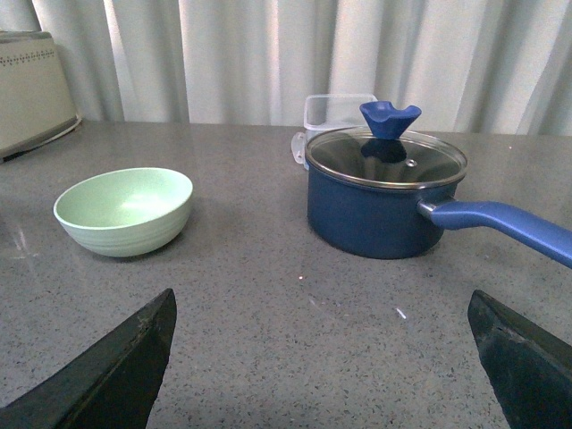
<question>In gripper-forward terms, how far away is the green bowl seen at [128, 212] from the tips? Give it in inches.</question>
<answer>11.6 inches</answer>
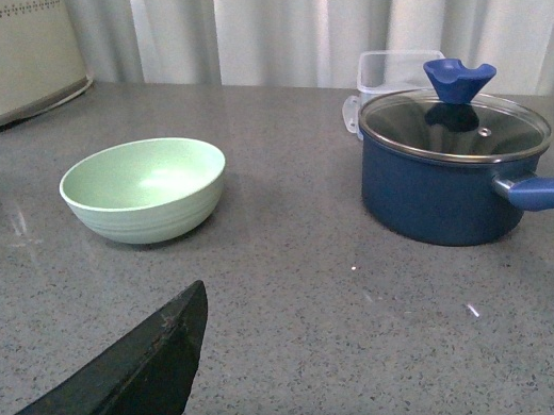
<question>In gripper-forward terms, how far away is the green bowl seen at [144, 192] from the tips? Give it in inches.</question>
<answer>11.4 inches</answer>
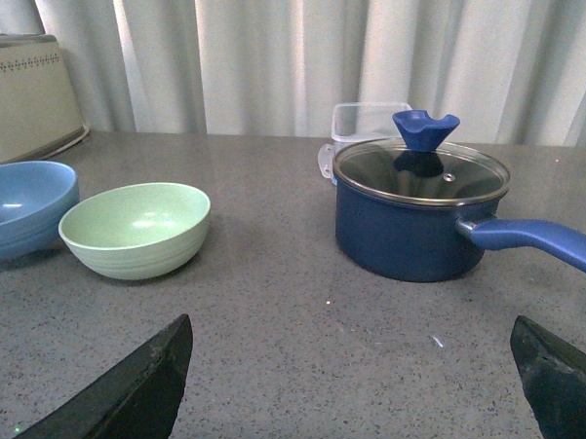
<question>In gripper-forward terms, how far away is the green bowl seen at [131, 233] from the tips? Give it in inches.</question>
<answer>11.4 inches</answer>
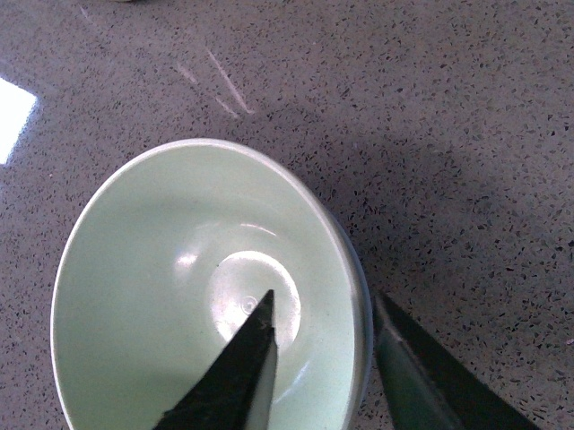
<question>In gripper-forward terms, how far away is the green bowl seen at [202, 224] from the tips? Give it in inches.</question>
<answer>2.9 inches</answer>
